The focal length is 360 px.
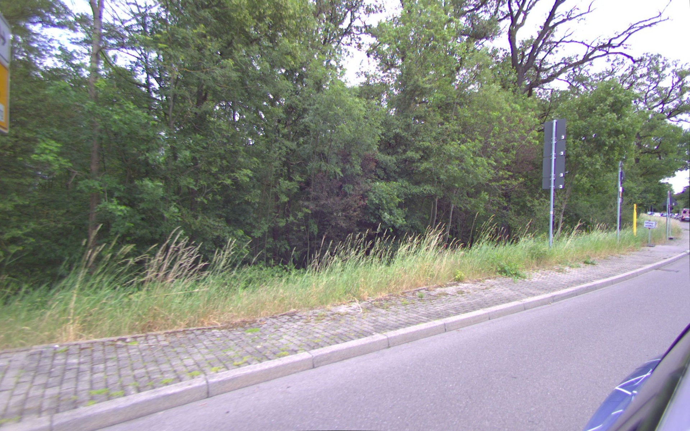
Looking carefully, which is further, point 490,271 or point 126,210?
point 126,210

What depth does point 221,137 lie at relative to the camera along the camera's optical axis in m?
9.63

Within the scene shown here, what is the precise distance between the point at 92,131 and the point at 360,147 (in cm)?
773

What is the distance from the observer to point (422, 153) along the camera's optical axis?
1457cm

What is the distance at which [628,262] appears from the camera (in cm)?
1067

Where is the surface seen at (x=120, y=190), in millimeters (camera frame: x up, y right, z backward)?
(559, -5968, -9700)

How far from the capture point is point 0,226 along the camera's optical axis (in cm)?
731

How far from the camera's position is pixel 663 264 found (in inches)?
430

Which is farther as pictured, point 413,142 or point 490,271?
point 413,142

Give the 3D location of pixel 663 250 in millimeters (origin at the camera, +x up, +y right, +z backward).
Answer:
(-1486, 12684, -14012)

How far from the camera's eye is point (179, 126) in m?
11.2

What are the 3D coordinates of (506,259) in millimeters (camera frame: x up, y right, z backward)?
(-1128, 4067, -8710)

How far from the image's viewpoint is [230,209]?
11034mm

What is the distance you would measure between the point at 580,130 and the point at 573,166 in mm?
2376

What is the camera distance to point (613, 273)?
341 inches

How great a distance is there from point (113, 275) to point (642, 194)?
4439 centimetres

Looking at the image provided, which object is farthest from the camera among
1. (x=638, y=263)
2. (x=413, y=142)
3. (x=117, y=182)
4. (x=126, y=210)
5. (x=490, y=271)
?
(x=413, y=142)

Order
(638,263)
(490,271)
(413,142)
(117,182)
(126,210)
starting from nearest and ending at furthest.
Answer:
(490,271) → (126,210) → (117,182) → (638,263) → (413,142)

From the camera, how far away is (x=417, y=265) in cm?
694

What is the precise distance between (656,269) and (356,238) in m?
9.35

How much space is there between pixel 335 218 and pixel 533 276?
20.8 ft

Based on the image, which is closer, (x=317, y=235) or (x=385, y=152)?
(x=317, y=235)

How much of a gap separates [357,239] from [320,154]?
4.27m
